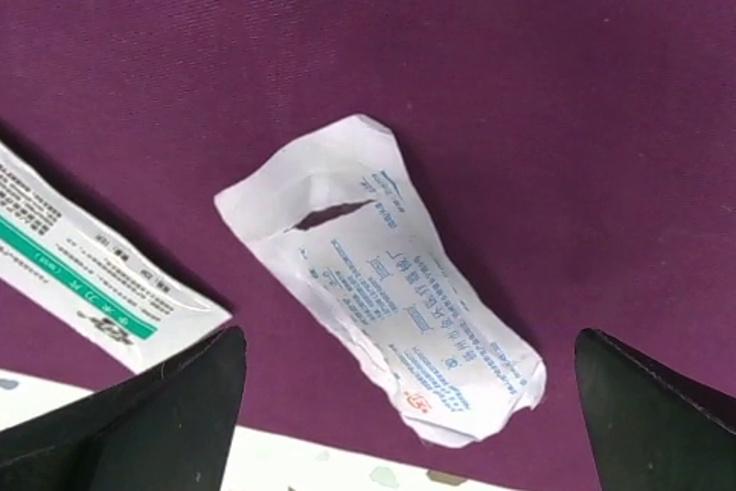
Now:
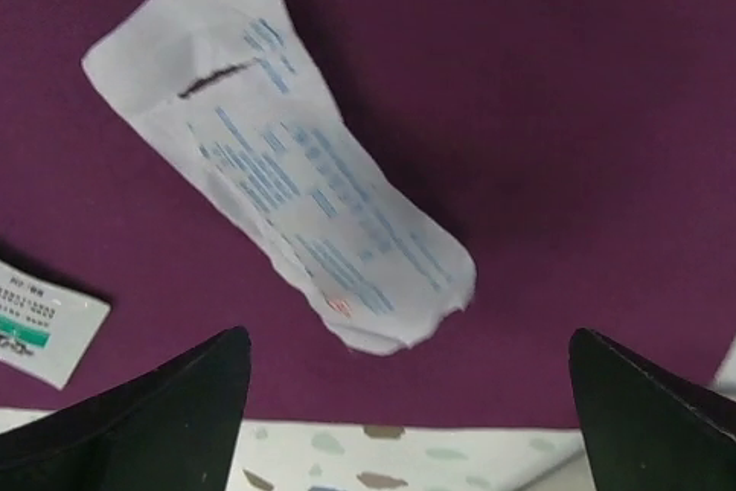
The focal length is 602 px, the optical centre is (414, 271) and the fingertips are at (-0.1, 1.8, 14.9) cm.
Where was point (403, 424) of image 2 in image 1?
[465, 476]
